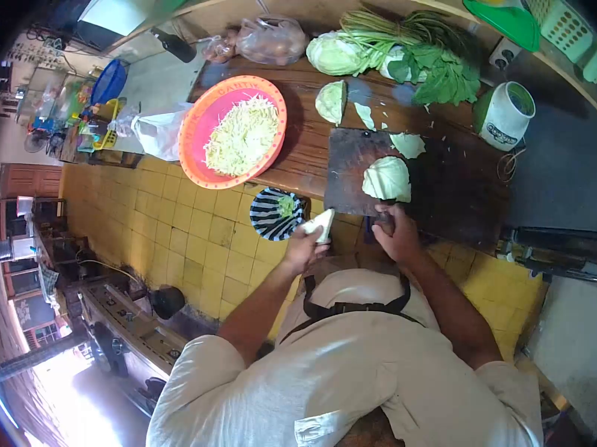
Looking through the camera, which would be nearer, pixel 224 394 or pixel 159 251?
pixel 224 394

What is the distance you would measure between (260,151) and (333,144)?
0.658 feet

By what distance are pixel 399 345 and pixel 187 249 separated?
1.86m

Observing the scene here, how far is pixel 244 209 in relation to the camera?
1.58m

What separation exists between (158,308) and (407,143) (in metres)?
2.29

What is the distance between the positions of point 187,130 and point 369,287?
2.073 feet

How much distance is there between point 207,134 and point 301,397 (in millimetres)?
713

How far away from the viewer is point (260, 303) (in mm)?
426

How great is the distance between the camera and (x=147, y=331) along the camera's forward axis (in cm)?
116.4

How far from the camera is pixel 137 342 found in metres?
1.02

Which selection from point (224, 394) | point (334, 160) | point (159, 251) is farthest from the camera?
point (159, 251)

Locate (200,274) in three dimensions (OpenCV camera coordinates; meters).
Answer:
(-0.813, 0.414, 1.745)

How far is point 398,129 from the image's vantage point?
1.891 feet

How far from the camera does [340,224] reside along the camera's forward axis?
135.3 centimetres

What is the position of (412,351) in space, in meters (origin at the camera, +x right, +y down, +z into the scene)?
(0.125, 0.141, 0.202)

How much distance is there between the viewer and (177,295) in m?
1.86

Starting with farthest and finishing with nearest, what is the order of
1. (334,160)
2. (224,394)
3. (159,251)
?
(159,251)
(334,160)
(224,394)

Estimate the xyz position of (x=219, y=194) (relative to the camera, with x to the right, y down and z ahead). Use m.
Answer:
(-0.592, -0.220, 1.649)

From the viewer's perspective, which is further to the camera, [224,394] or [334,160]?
[334,160]

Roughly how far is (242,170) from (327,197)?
246 mm

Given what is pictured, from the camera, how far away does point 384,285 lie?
349 millimetres

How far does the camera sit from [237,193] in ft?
5.23
